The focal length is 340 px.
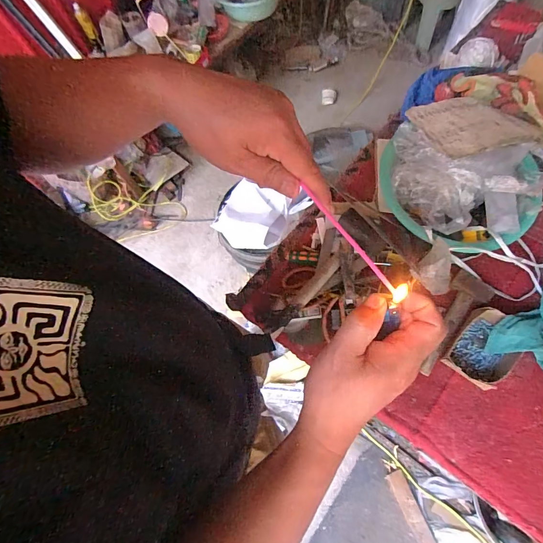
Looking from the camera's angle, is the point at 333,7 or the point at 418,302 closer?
the point at 418,302

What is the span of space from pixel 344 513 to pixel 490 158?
1300 mm

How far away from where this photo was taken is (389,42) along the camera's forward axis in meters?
2.115

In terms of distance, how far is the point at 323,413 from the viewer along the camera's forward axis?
0.282m

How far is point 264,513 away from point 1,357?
0.725 feet

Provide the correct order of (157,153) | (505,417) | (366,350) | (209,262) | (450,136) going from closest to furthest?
1. (366,350)
2. (505,417)
3. (450,136)
4. (209,262)
5. (157,153)

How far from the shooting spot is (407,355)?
26.6 cm

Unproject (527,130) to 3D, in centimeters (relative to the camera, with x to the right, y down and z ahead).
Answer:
(52.8, -28.9, 63.8)

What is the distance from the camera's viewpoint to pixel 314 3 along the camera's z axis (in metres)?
2.172

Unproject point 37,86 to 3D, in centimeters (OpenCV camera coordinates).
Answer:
(-20.3, -16.5, 34.6)

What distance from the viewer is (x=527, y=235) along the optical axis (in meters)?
0.675

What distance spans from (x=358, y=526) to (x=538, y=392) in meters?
0.988

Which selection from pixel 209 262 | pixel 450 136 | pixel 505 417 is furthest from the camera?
pixel 209 262

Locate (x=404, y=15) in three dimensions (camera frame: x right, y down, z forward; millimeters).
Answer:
(859, -1610, 2095)

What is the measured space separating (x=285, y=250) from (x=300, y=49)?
198.8cm

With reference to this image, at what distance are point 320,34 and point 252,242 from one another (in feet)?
6.064

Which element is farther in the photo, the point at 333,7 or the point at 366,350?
the point at 333,7

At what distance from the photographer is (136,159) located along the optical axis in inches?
79.38

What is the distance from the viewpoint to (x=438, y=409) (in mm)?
581

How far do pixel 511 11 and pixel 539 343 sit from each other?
1.020 meters

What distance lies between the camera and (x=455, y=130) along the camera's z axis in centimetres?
65.1

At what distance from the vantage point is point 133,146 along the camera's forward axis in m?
1.972

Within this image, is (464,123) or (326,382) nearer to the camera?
(326,382)
